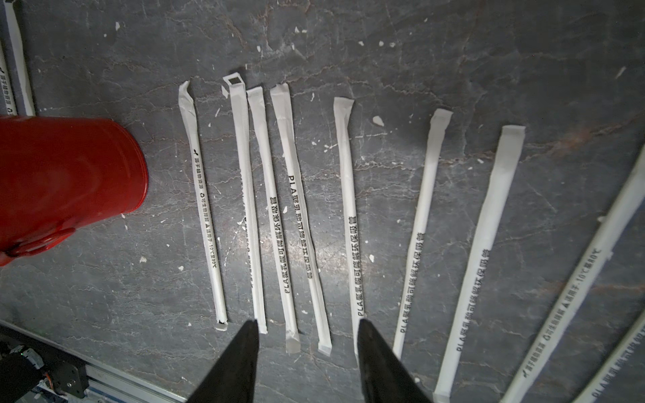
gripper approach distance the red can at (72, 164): 10.1cm
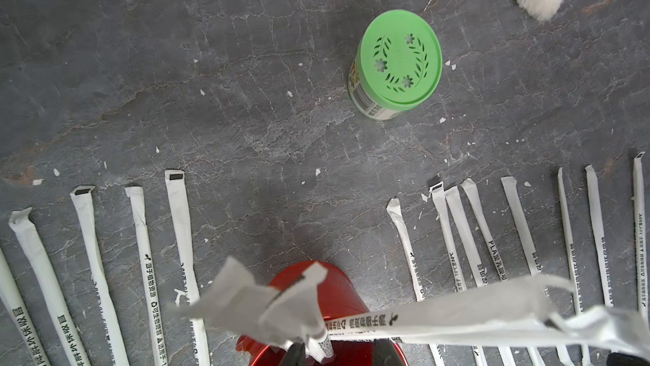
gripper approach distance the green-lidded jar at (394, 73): 16.5cm
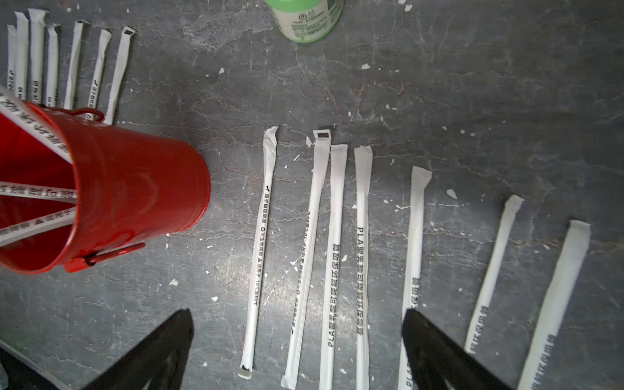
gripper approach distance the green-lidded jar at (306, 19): 14.0cm
